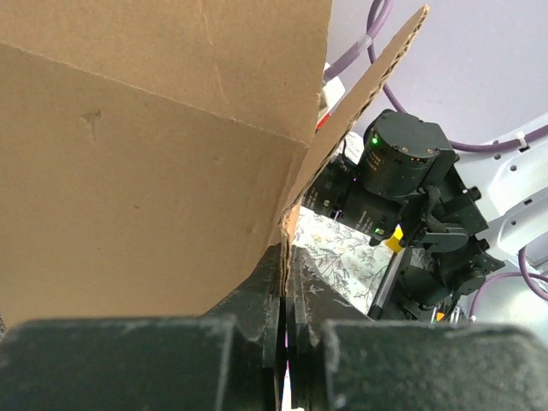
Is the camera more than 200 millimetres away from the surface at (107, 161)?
No.
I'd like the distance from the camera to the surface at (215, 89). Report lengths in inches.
4.5 inches.
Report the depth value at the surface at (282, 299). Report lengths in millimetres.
92 millimetres.
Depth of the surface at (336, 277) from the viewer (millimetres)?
500 millimetres.
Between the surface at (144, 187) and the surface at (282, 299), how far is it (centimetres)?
7.9 centimetres.
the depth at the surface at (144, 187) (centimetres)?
14.3 centimetres.
